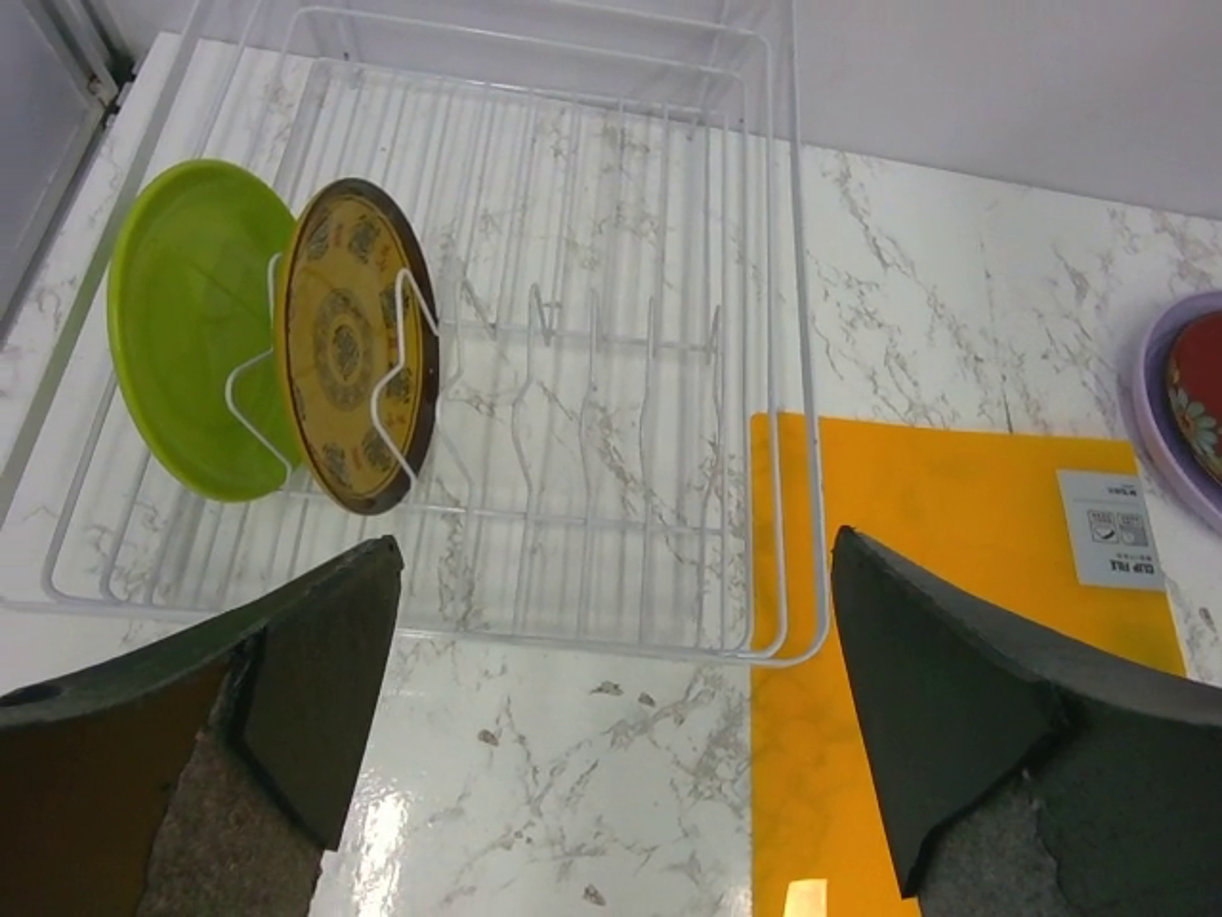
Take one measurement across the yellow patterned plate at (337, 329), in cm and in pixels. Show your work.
Actual size ≈ 14.8 cm
Edge pixels: (339, 179), (374, 512)
Apparent size = √((374 - 339)² + (512 - 179)²) = 335 px
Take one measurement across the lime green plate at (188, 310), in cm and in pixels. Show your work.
Actual size ≈ 13.7 cm
Edge pixels: (191, 488), (204, 160)
Apparent size = √((204 - 191)² + (488 - 160)²) = 328 px
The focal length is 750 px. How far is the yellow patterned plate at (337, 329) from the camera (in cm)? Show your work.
Distance = focal length · actual size / apparent size = 750 · 14.8 / 335 = 33.1 cm
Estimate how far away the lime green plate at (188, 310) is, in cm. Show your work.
Distance = focal length · actual size / apparent size = 750 · 13.7 / 328 = 31.3 cm
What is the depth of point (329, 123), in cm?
49.0
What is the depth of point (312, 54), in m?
0.505
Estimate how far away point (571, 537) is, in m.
0.404
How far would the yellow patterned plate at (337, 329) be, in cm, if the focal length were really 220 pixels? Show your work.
Distance = focal length · actual size / apparent size = 220 · 14.8 / 335 = 9.7 cm
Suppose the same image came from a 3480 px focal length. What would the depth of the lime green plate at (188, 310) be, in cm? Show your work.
Distance = focal length · actual size / apparent size = 3480 · 13.7 / 328 = 145.4 cm
